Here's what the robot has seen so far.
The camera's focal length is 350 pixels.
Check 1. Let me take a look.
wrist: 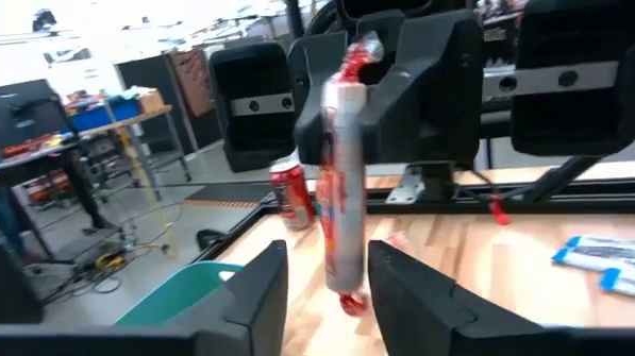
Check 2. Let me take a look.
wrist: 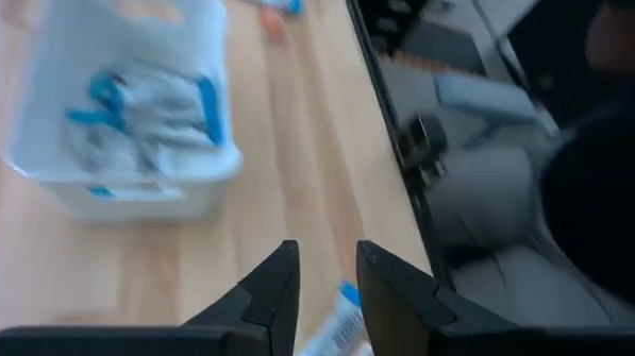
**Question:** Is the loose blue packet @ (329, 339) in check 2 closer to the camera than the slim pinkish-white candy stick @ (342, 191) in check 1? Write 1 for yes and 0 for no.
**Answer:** 0

